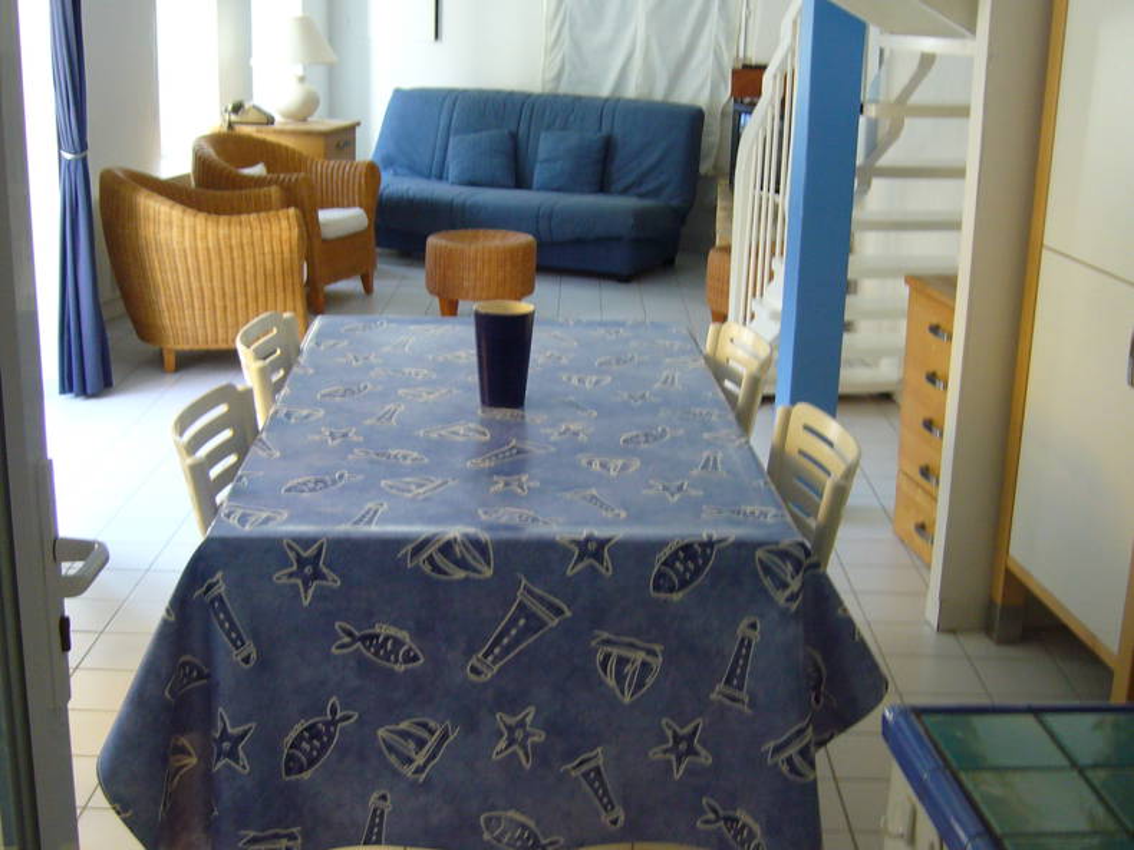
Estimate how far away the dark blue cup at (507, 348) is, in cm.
278.7
